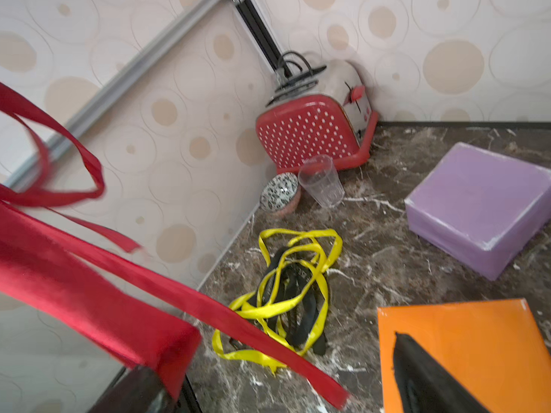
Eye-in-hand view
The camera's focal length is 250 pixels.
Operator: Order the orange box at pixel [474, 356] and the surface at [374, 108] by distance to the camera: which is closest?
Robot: the orange box at pixel [474, 356]
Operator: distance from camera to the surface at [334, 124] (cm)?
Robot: 53 centimeters
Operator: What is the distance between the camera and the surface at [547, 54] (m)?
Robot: 0.37 meters
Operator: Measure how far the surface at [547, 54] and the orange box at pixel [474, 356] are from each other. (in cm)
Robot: 44 centimeters
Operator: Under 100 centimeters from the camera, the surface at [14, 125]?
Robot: yes
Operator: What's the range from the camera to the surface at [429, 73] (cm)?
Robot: 50 centimeters
